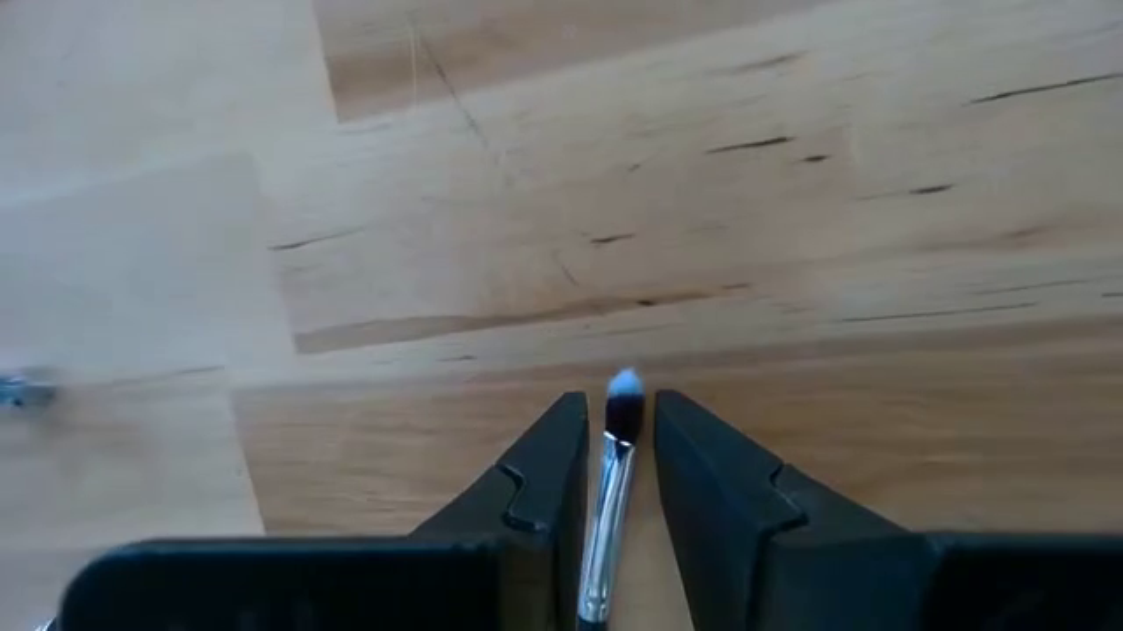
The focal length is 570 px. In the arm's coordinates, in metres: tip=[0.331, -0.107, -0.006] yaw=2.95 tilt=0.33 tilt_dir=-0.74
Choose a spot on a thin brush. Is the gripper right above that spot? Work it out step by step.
Thin brush: pixel (611, 509)
Spot straight below the gripper: (629, 406)
Offset right in the picture ≈ -0.003 m
Offset up in the picture ≈ -0.022 m
Picture right, in the arm's axes = (cos(yaw), sin(yaw)) = (cos(2.95), sin(2.95)) = (-0.982, 0.190)
Picture up, in the arm's axes = (-sin(yaw), cos(yaw)) = (-0.190, -0.982)
Move = offset right × picture right + offset up × picture up = -0.003 × (-0.982, 0.190) + (-0.022) × (-0.190, -0.982) = (0.007, 0.021) m
New position = tip + move = (0.331, -0.107) + (0.007, 0.021) = (0.338, -0.086) m
Length of the move = √(0.007² + 0.021²) = 0.022 m
Lined up (within 0.02 m)? 0.022 ≥ 0.02, so no
